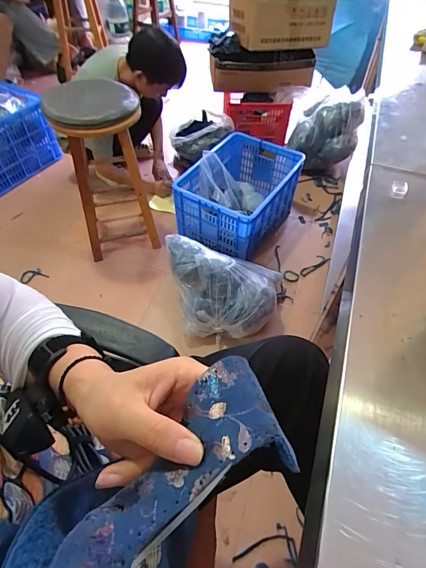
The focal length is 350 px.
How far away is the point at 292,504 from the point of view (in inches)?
37.52

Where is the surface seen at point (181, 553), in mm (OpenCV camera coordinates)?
(-39, 330, 430)

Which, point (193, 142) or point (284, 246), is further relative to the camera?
point (193, 142)

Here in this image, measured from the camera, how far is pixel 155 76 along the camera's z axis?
138.7 cm

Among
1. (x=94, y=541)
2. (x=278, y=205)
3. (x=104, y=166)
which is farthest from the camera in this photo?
(x=104, y=166)

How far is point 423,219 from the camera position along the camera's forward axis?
0.51 metres

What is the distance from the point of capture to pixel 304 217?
5.621ft

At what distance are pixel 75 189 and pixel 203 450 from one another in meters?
1.96

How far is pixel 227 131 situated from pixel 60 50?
1.42m

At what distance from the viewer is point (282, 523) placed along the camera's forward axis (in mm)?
931

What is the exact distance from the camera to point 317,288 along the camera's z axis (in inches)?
56.06

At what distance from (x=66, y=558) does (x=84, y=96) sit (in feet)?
4.29

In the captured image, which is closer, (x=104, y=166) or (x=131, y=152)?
(x=131, y=152)

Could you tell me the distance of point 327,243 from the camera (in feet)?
5.22

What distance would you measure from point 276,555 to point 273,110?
6.287ft

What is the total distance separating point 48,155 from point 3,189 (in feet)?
1.07

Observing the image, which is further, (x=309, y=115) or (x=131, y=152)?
(x=309, y=115)

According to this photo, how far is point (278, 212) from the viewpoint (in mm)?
1575

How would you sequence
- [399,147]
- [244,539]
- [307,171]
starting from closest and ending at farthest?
[399,147] → [244,539] → [307,171]

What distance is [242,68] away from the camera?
72.34 inches

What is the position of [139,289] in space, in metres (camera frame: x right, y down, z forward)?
(-0.301, 0.024, 1.446)

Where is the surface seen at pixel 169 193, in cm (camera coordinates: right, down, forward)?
(-22.3, -46.0, 178.7)

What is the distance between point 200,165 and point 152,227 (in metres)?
0.34
